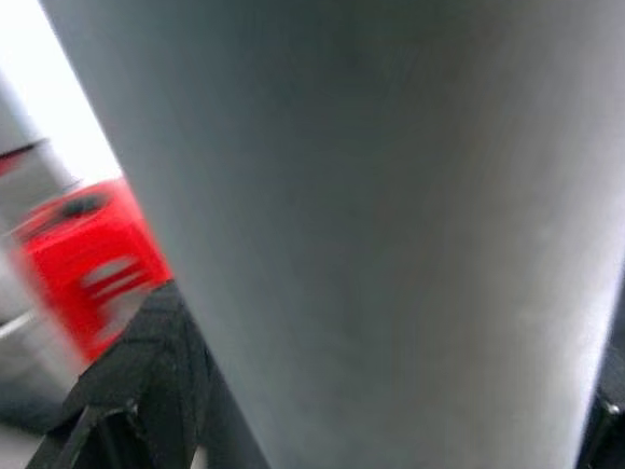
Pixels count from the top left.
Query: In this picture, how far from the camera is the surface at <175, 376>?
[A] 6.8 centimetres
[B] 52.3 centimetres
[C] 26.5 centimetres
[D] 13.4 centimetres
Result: [A] 6.8 centimetres
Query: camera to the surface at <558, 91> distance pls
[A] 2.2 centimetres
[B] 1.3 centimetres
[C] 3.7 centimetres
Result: [C] 3.7 centimetres
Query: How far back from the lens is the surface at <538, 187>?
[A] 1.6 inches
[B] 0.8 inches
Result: [A] 1.6 inches
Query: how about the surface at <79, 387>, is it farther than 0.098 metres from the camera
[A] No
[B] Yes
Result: [A] No
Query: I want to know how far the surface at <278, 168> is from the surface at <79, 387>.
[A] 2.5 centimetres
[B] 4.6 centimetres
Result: [B] 4.6 centimetres
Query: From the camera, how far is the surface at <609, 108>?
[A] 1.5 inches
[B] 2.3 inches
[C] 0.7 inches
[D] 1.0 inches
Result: [A] 1.5 inches
